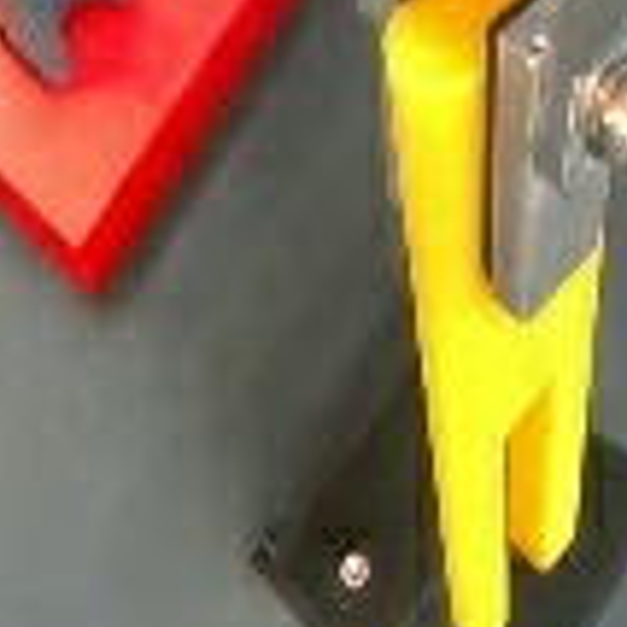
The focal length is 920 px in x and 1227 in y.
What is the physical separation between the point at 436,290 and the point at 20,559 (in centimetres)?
23.5

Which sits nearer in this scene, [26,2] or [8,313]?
[26,2]

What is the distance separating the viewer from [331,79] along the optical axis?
1.276ft

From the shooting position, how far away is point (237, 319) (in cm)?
36.6

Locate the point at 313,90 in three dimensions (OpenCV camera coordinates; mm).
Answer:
(1, -69, 387)

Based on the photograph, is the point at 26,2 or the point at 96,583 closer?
the point at 26,2

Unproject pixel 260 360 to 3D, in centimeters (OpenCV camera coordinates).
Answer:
(-1.9, 1.4, 36.4)

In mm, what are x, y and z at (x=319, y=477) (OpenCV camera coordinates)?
(3, 40, 296)

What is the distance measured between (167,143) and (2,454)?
103 millimetres

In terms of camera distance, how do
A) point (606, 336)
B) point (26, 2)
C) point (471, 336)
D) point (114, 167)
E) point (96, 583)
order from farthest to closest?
1. point (606, 336)
2. point (96, 583)
3. point (114, 167)
4. point (26, 2)
5. point (471, 336)

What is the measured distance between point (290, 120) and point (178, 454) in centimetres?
11.1

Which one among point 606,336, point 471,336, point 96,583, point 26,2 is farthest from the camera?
point 606,336

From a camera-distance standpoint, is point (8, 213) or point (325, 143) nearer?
point (8, 213)

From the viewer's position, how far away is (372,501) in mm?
350

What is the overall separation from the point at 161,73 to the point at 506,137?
0.224 metres

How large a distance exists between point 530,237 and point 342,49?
269 millimetres

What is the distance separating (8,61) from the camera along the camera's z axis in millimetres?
323

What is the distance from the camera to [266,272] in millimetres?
371

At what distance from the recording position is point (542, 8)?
113mm

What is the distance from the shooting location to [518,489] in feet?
0.745

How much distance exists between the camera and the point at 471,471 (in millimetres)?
187

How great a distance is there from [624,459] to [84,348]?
0.210 m

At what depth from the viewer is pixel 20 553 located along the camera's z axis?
34.1 centimetres
